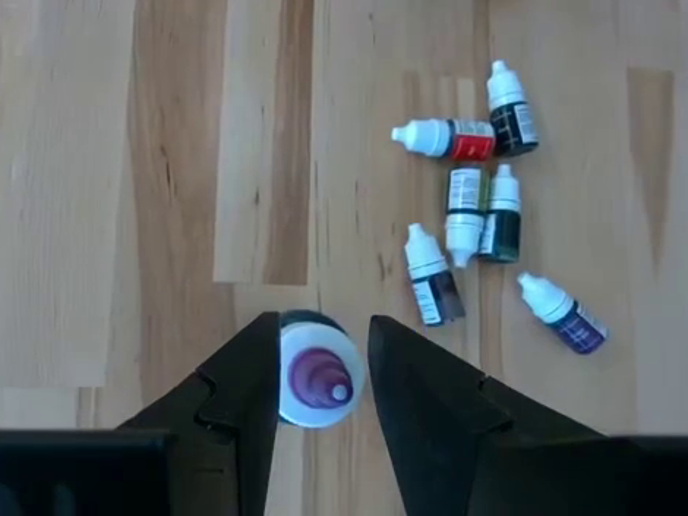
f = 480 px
Prompt: Scanning the photo from top to bottom, do you reach the food coloring bottle @ (510, 110) after the purple-labelled bottle @ (558, 310)?
Response: no

Prompt: Suppose you trimmed away the left half of the picture. Would most of the food coloring bottle @ (510, 110) remain?
Response: yes

Prompt: Suppose a fan blew on the food coloring bottle @ (510, 110) from the side that faces the centre of the picture. Which way would it get pushed, left or right?
Response: right

